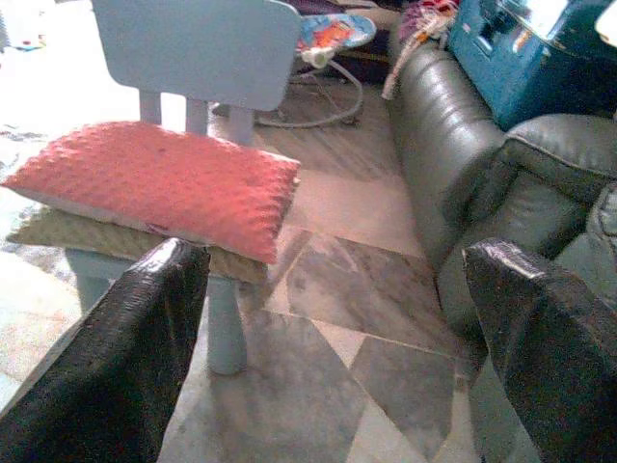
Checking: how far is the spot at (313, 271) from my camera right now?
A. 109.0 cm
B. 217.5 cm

A. 109.0 cm

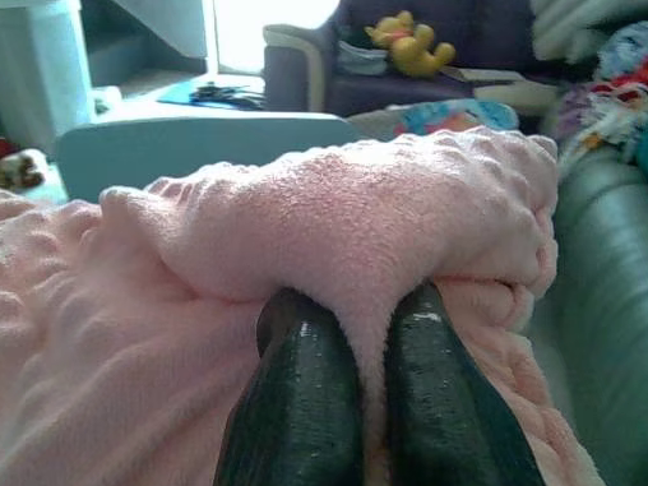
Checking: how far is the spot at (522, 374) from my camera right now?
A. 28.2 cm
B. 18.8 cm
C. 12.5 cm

C. 12.5 cm

